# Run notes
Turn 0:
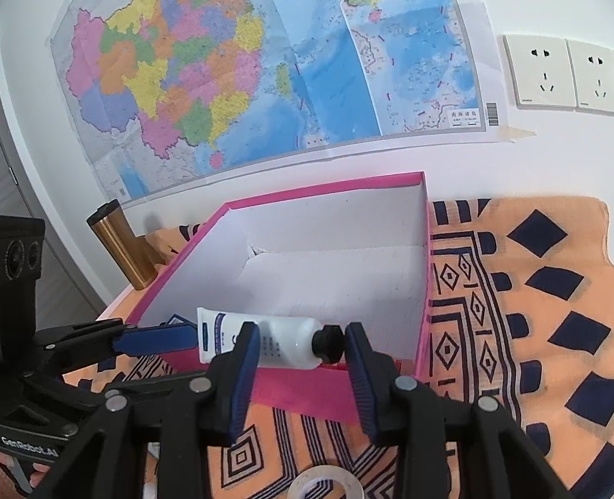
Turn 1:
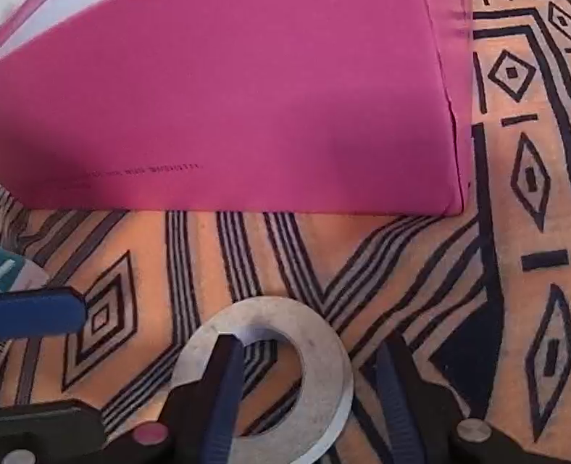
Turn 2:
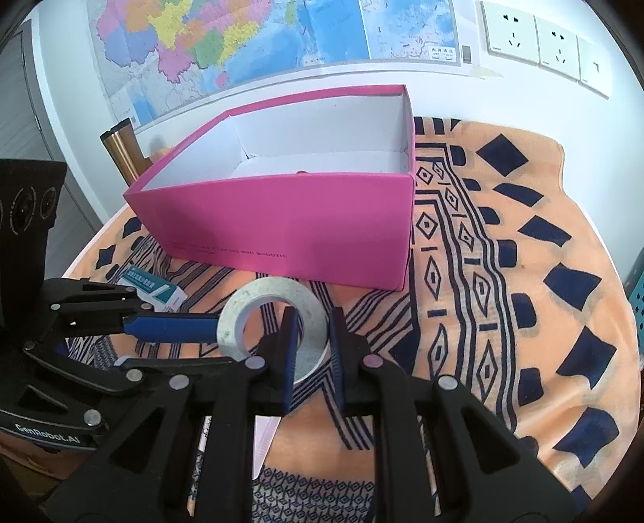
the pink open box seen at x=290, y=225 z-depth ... 17 centimetres
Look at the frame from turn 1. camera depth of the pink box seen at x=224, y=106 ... 14 centimetres
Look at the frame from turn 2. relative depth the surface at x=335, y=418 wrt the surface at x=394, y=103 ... -14 centimetres
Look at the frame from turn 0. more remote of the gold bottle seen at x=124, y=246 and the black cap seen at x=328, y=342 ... The gold bottle
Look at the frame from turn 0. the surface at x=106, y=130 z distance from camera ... 51 centimetres
